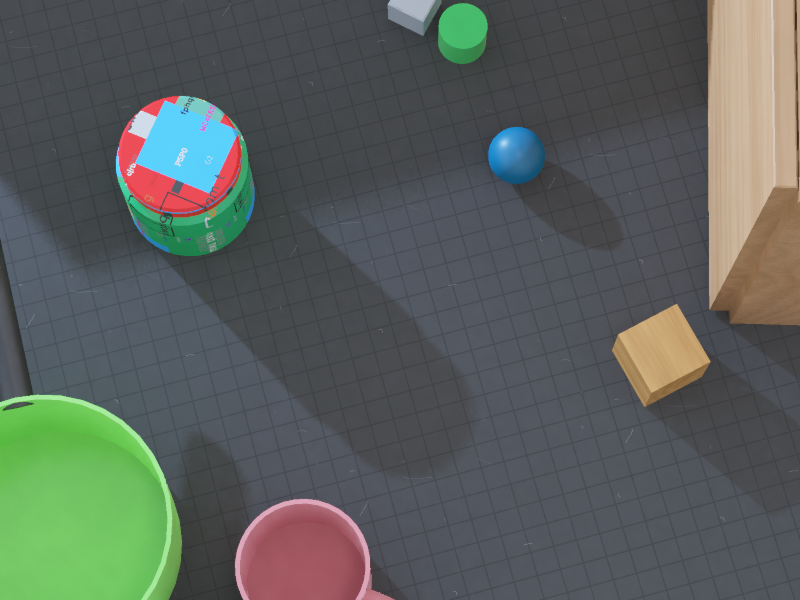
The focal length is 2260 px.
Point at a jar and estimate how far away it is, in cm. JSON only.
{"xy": [185, 176], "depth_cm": 149.7}
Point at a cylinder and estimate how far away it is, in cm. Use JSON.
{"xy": [462, 33], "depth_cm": 159.8}
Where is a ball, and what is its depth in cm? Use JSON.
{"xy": [516, 155], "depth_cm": 156.5}
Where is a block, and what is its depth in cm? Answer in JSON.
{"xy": [660, 355], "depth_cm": 152.1}
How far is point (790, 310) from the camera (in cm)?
153.6
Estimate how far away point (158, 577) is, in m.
1.433
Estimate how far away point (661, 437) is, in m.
1.553
